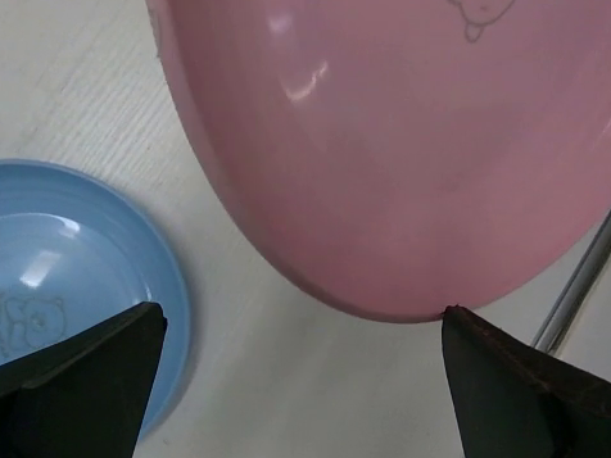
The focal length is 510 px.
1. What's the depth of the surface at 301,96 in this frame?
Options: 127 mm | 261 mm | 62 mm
127 mm
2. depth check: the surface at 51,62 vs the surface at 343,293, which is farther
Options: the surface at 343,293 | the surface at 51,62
the surface at 51,62
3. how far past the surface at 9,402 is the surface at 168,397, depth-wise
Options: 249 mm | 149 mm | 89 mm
249 mm
